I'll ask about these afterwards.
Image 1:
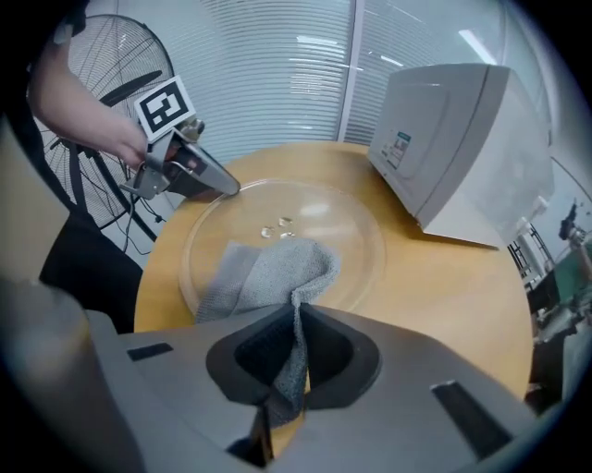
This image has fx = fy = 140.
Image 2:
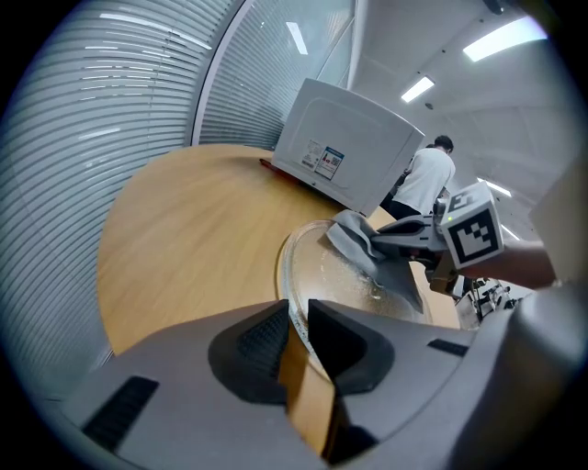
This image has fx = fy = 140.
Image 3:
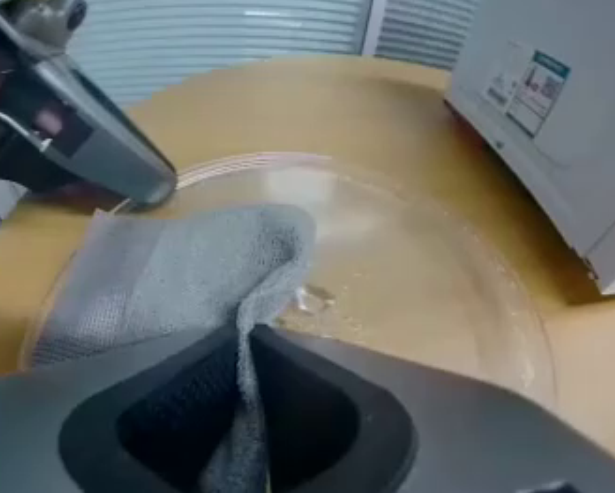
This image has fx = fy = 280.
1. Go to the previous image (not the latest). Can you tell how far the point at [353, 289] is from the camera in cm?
14.9 centimetres
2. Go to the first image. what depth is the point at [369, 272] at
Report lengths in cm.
14.2 centimetres
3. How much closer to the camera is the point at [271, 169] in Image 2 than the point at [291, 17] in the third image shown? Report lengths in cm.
10.7 centimetres
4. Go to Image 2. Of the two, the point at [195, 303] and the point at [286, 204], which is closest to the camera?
the point at [195, 303]
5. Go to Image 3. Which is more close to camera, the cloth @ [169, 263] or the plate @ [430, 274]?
the cloth
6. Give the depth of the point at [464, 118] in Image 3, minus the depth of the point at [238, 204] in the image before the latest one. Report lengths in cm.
11.5 centimetres
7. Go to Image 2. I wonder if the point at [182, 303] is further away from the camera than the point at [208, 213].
no
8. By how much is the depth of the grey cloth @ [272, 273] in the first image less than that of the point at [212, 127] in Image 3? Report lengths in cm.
11.2 centimetres
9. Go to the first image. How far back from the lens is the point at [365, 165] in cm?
35.9 centimetres
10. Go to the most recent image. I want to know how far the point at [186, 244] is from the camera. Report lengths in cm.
12.4 centimetres
